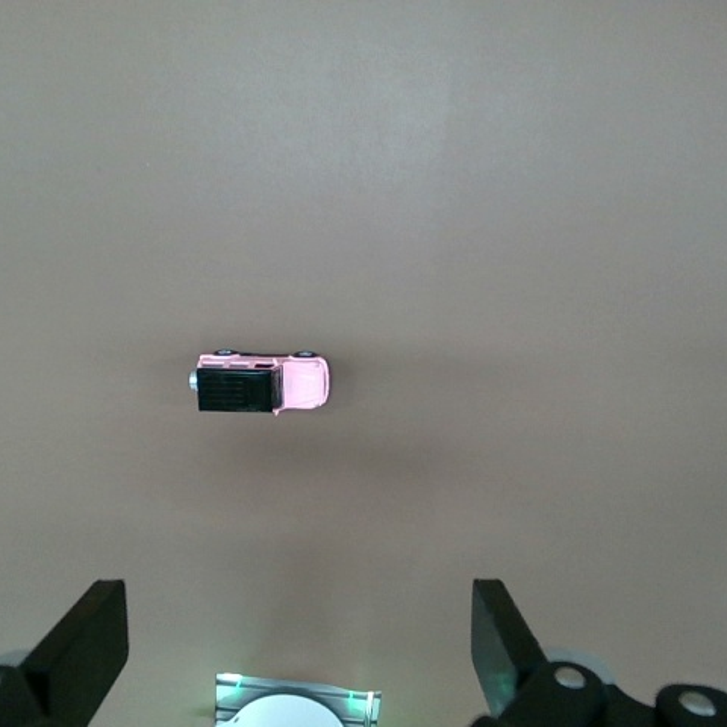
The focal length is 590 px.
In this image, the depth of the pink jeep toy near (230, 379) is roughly 0.54 metres.
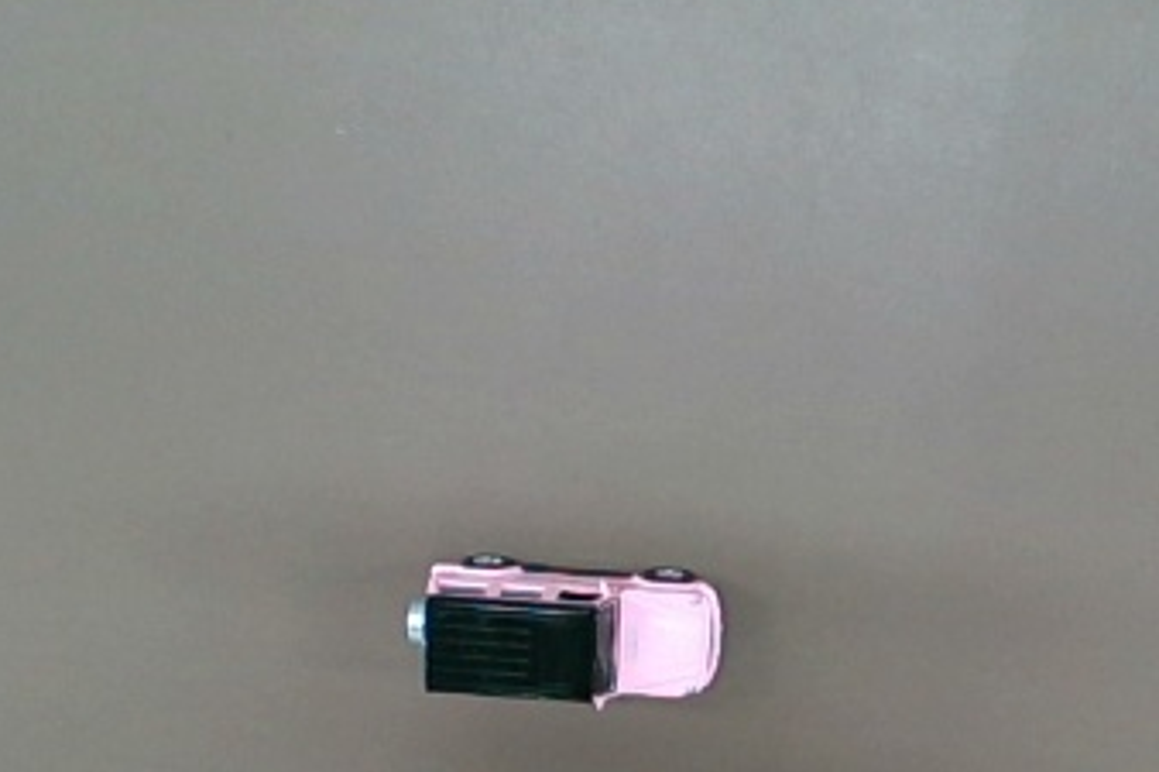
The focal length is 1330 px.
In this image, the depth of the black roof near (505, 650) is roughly 0.55 metres.
